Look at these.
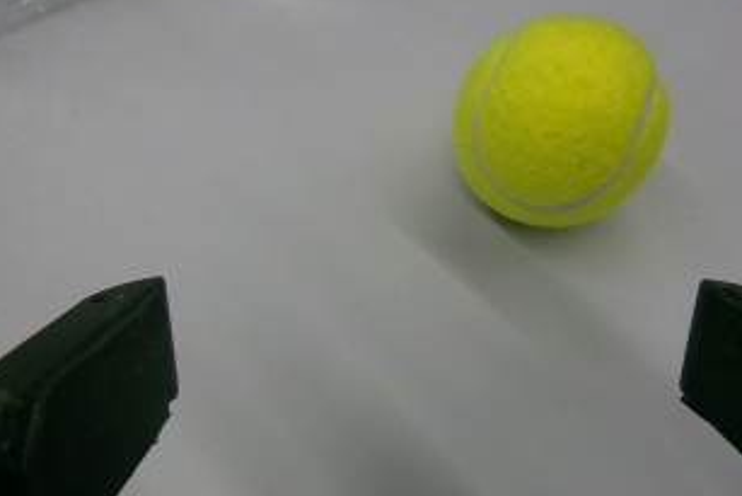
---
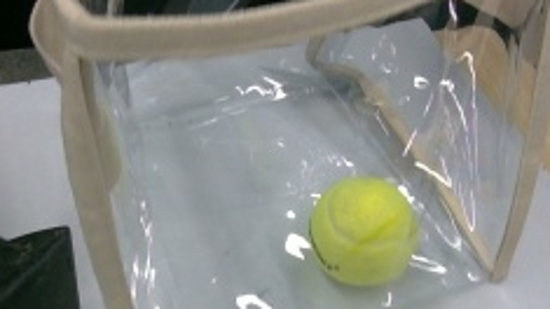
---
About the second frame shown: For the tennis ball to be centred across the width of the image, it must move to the left.
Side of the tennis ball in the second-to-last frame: right.
